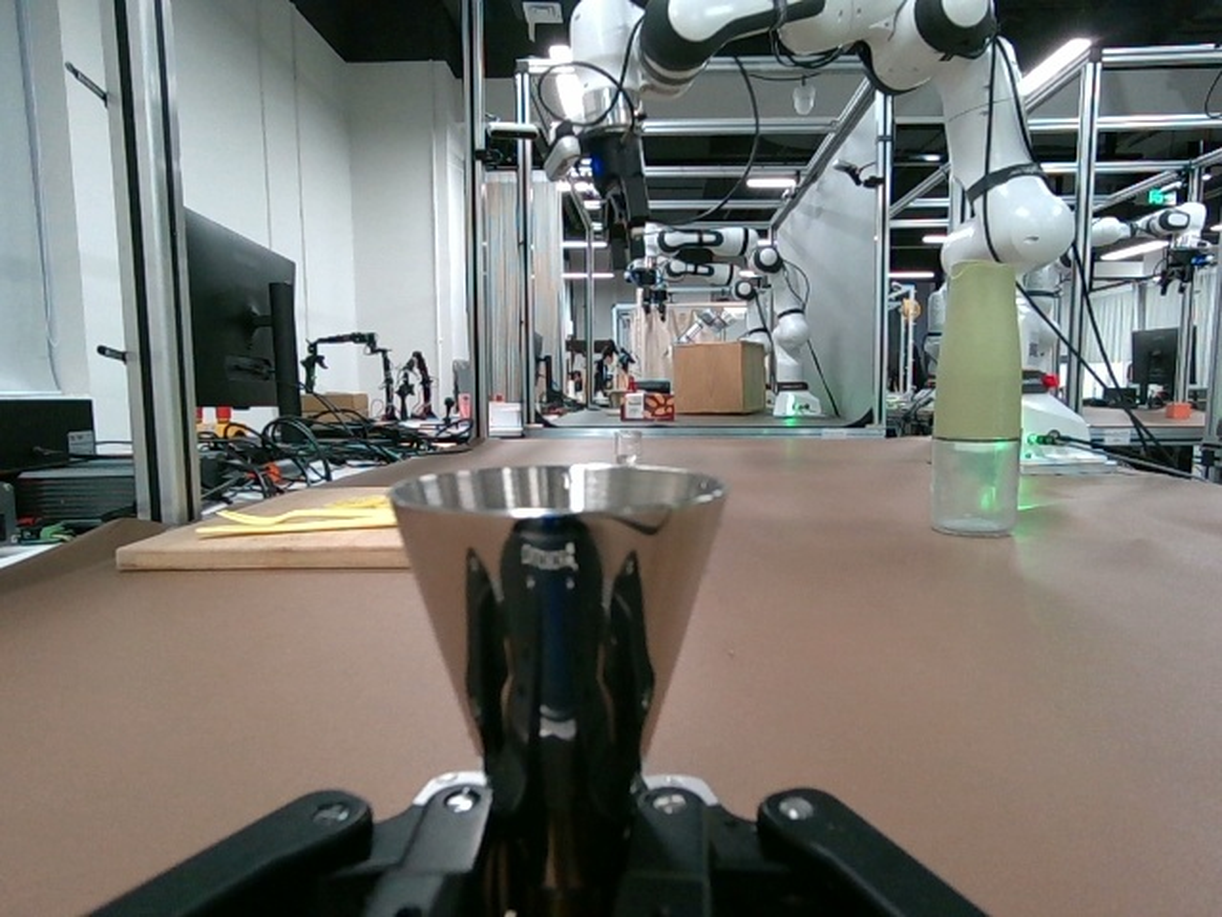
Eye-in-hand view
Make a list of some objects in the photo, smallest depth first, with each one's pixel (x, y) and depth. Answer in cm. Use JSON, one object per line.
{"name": "wooden cutting board", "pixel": [182, 547], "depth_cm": 54.1}
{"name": "black electronic device", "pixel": [8, 509], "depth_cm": 61.6}
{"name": "green and clear bottle", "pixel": [978, 404], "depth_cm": 61.7}
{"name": "yellow cloth", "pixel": [371, 512], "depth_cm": 64.3}
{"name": "black electronic device", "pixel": [94, 491], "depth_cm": 70.4}
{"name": "black electronic device", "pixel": [35, 432], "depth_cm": 72.6}
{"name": "black computer monitor", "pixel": [241, 291], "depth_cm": 134.2}

